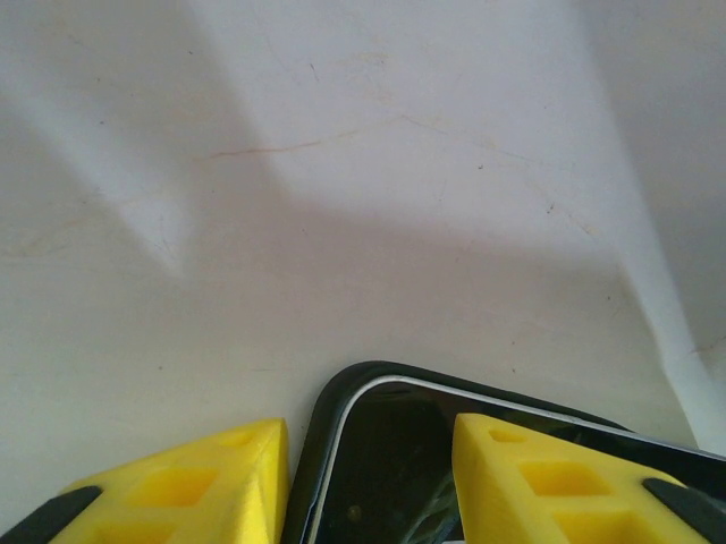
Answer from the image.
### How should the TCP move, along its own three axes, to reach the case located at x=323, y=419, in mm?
10 mm left, 4 mm up, 1 mm forward.

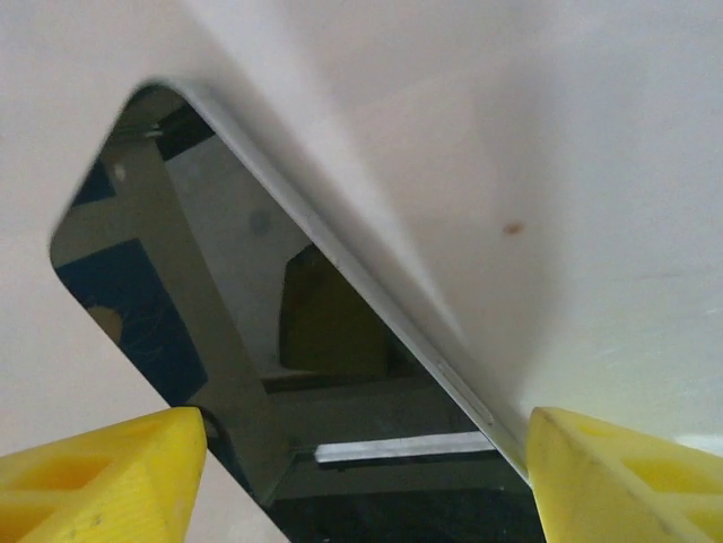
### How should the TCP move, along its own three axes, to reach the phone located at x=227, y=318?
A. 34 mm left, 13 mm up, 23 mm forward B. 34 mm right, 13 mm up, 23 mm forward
A

